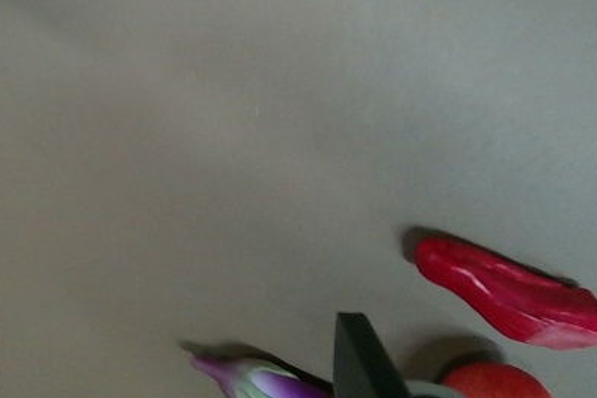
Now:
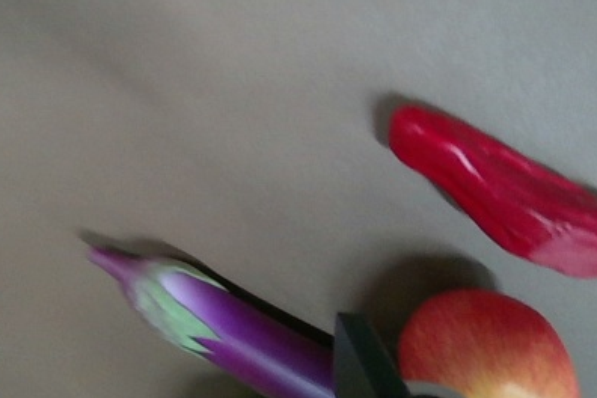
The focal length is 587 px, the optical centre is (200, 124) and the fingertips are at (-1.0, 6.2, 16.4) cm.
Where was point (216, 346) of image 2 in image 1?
out of view
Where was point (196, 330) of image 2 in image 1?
out of view
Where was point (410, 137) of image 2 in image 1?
[432, 264]
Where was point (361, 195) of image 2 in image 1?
[395, 299]
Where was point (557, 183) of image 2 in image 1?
[541, 284]
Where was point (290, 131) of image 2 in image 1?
[340, 258]
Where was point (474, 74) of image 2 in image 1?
[474, 206]
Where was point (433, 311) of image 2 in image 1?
[456, 383]
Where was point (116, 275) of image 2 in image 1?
[216, 377]
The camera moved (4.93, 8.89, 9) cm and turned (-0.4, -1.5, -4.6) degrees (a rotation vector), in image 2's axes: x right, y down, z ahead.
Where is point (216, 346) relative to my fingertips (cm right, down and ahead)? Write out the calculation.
Same point in image 1: out of view, so can't triangulate
Depth by eye ~ 29.0 cm
Right of the camera = (x - centre x) * depth / focal length = (216 - 200) * 29.0 / 587 = 0.8 cm
Down from the camera = (y - centre y) * depth / focal length = (346 - 124) * 29.0 / 587 = 11.0 cm
Offset = (right, down, depth) - fingertips = (0.8, 11.0, 29.0) - (-1.0, 6.2, 16.4) = (1.8, 4.8, 12.6) cm
If I closed now, would that point be between the fingertips? no
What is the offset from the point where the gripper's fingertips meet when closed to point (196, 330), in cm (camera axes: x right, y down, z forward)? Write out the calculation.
Same point in image 1: out of view, so can't triangulate
Depth by eye ~ 28.7 cm
Right of the camera = (x - centre x) * depth / focal length = (196 - 200) * 28.7 / 587 = -0.2 cm
Down from the camera = (y - centre y) * depth / focal length = (330 - 124) * 28.7 / 587 = 10.1 cm
Offset = (right, down, depth) - fingertips = (-0.2, 10.1, 28.7) - (-1.0, 6.2, 16.4) = (0.8, 3.9, 12.3) cm
If I closed now, would that point be between the fingertips? no
